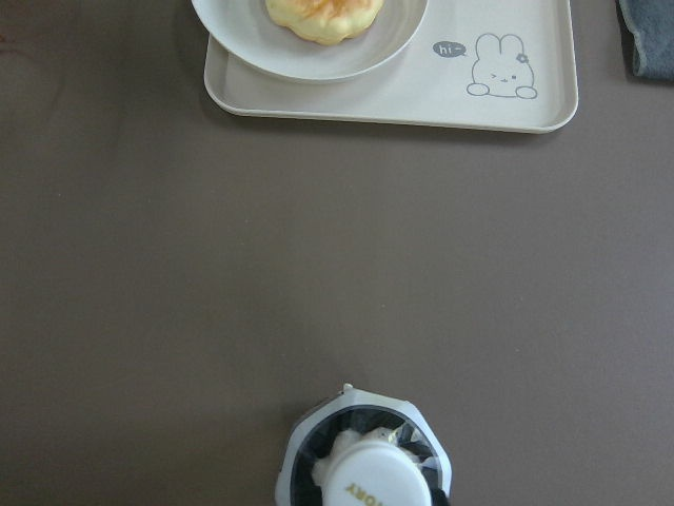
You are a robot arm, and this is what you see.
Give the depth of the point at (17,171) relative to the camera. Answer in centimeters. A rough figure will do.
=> 38
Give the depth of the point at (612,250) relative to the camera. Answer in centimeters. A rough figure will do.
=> 38
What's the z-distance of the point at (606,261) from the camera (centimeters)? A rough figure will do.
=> 38
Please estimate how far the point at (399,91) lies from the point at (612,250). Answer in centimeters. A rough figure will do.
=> 21
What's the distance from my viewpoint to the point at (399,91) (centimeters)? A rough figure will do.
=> 41
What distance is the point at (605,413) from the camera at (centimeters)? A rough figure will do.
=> 35
